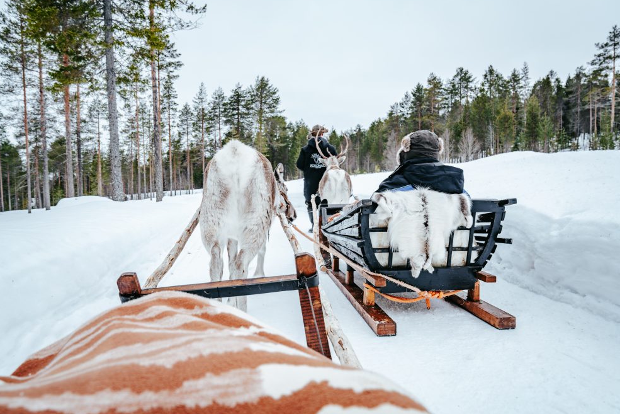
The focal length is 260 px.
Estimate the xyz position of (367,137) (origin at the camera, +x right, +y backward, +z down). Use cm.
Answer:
(1311, -5997, -1581)

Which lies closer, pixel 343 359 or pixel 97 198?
pixel 343 359

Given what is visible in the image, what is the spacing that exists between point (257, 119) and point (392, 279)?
35904 millimetres

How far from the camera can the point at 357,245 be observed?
8.35 ft

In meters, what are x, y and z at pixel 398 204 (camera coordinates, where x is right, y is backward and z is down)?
(0.79, -2.35, -0.02)

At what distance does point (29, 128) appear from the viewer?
22316mm

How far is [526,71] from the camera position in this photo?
173 ft

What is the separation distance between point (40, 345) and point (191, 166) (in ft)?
158

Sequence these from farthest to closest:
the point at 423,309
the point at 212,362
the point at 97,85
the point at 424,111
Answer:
the point at 424,111 → the point at 97,85 → the point at 423,309 → the point at 212,362

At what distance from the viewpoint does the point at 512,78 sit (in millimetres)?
49000

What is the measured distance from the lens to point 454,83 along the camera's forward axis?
49345 millimetres

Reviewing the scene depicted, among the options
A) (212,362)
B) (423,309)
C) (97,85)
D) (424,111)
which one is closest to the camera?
(212,362)

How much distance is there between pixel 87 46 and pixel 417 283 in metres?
18.2

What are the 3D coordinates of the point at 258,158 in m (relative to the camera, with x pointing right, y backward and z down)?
(-0.54, -2.79, -0.51)

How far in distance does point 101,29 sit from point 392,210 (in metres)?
14.7

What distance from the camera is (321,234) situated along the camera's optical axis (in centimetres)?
514

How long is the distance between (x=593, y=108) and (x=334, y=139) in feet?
145

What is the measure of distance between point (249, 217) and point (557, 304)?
10.8ft

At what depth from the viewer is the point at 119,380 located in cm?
45

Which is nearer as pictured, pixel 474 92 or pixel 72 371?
pixel 72 371

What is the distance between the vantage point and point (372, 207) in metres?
2.38

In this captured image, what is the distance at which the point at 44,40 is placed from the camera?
11.3 meters

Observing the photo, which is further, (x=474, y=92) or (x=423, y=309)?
(x=474, y=92)
